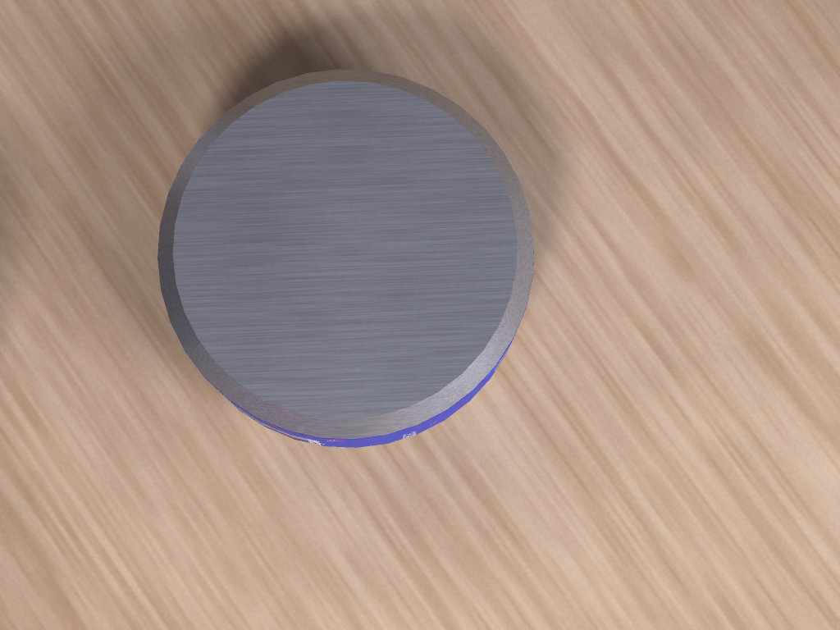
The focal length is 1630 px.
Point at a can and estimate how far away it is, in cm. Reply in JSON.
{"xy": [346, 257], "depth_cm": 36.3}
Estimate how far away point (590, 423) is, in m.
0.393
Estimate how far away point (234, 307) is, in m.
0.361
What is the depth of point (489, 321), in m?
0.361
